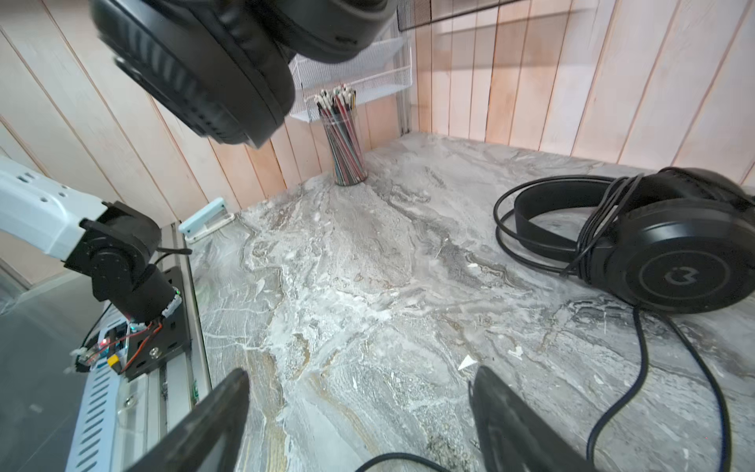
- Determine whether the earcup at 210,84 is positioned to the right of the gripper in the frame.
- No
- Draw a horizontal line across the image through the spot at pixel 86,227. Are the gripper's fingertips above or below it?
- Below
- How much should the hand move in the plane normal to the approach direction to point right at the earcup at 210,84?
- 6.2cm left, 8.9cm up
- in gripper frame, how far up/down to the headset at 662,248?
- 2.5cm down
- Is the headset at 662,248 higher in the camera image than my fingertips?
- Yes
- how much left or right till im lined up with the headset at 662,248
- 25.9cm right
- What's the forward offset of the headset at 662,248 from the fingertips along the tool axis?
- 12.9cm
